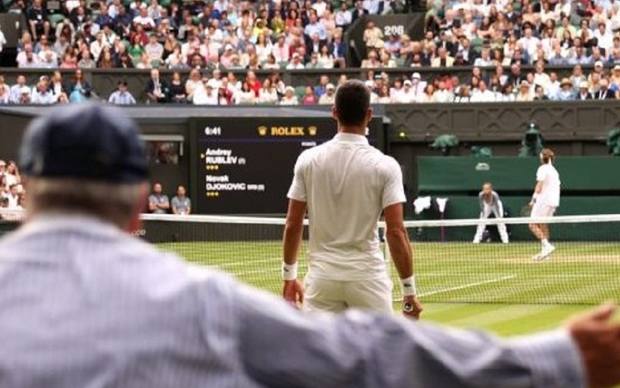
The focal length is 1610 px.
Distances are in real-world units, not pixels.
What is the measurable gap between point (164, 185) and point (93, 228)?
36408 millimetres

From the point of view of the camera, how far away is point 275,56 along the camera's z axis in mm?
44183

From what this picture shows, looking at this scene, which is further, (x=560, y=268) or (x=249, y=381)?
(x=560, y=268)

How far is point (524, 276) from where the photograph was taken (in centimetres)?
2736

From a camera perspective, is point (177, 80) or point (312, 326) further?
point (177, 80)

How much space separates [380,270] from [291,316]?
239 inches

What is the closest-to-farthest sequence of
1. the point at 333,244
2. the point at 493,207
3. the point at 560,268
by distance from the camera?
the point at 333,244, the point at 560,268, the point at 493,207

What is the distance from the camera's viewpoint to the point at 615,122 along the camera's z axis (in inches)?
1559

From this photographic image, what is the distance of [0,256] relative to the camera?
10.1 ft

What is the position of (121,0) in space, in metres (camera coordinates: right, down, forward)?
(-5.51, -5.64, 47.19)

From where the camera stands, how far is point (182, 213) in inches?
1515

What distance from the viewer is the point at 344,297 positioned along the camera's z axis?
30.0 ft

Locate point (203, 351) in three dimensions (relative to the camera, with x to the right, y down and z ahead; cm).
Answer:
(-20, 30, 305)

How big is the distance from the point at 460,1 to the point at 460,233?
27.5 ft

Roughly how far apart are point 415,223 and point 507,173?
1775 centimetres

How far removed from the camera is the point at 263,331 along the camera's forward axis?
3105 millimetres

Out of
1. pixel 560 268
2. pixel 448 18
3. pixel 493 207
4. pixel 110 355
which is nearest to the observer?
pixel 110 355

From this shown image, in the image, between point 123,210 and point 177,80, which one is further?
point 177,80

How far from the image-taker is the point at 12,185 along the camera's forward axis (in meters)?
37.0

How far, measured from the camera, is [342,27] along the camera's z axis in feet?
150

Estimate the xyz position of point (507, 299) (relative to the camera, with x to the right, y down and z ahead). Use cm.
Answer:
(281, 150, 2292)

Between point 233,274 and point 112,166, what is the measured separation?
23536 mm
